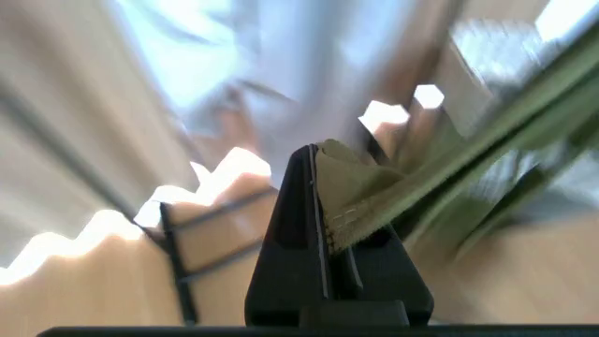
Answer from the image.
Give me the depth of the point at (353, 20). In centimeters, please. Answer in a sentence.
From where the picture was taken, the point at (353, 20) is about 31.1 centimeters away.
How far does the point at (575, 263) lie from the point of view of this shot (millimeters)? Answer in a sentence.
The point at (575, 263) lies at roughly 863 millimeters from the camera.
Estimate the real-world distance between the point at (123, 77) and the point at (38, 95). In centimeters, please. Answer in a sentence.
The segment joining the point at (123, 77) and the point at (38, 95) has a length of 15.5 centimeters.
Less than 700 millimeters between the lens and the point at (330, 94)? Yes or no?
yes
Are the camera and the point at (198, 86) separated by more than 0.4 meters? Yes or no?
yes
